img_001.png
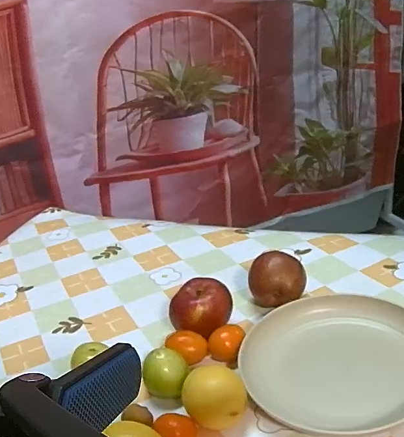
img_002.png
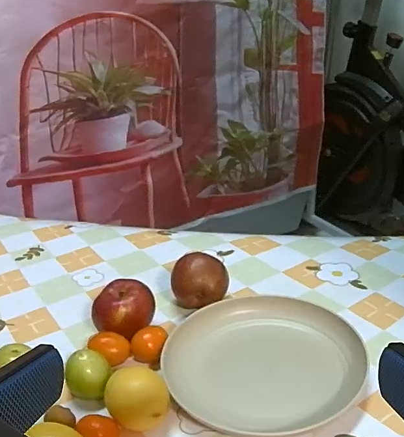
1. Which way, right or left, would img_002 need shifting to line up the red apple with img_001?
right
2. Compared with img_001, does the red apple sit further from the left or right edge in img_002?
right
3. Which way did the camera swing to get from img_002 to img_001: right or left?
left
